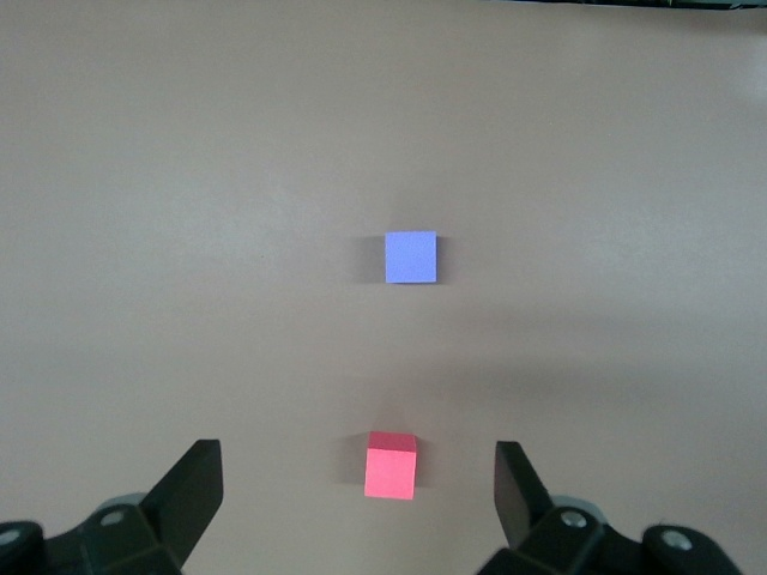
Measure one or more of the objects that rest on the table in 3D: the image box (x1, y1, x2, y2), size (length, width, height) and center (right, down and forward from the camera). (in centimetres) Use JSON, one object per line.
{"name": "pink cube", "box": [364, 431, 416, 500], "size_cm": [6.7, 6.0, 6.1], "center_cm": [0.8, 22.4, 59.7]}

